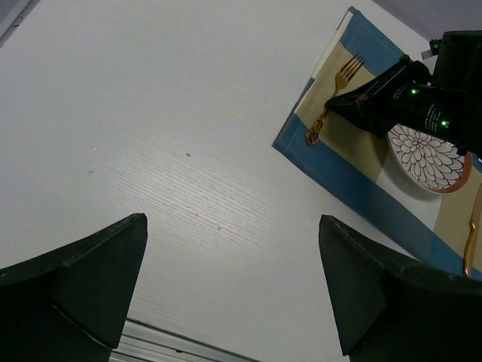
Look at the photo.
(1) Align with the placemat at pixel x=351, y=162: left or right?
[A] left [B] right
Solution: B
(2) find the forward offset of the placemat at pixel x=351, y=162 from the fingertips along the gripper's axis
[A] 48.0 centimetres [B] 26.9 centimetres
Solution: B
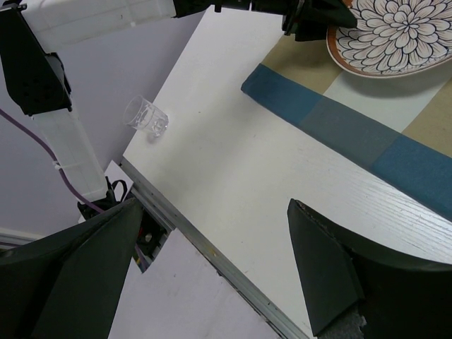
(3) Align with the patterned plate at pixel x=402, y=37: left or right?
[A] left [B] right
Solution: B
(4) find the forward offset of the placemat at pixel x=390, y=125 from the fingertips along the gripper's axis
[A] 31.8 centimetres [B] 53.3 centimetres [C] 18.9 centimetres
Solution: C
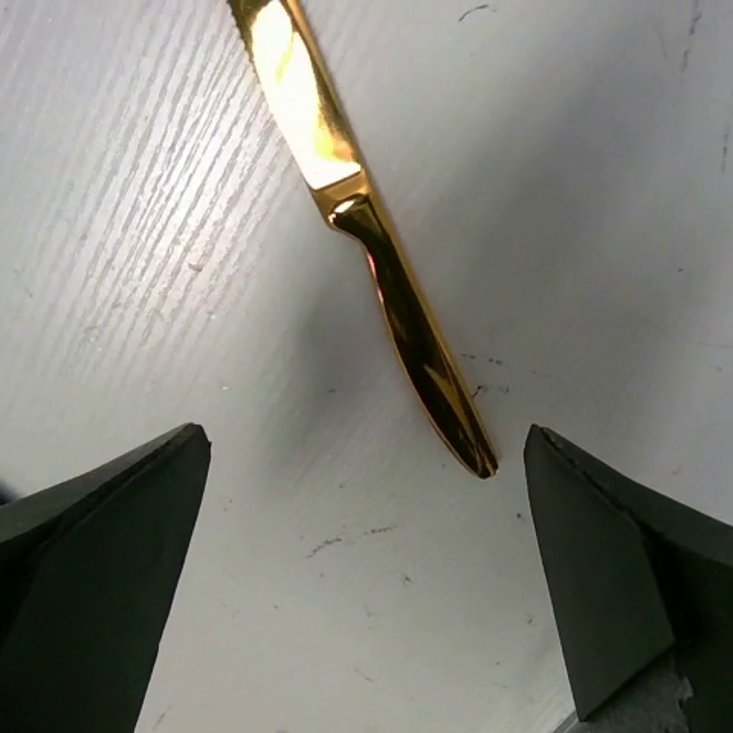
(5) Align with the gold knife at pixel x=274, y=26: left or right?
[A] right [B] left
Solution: B
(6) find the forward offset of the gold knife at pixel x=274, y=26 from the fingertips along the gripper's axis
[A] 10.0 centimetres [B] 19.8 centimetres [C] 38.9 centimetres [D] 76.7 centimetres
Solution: A
